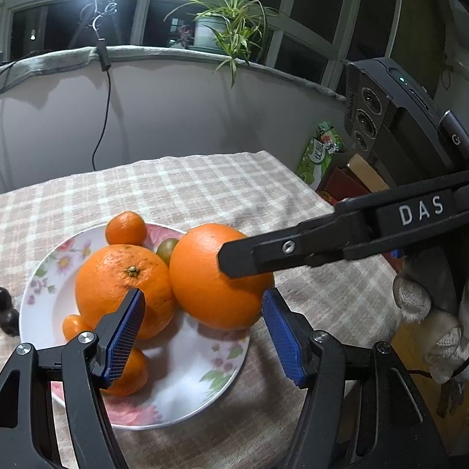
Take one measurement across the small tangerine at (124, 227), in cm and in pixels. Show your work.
Physical size ~ 3.6 cm
Edge pixels: (105, 227), (147, 229)
Size in pixels = sqrt((147 - 105)**2 + (229 - 227)**2) = 42 px
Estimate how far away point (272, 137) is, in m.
0.660
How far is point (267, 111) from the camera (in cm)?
57.6
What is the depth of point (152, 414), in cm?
10.3
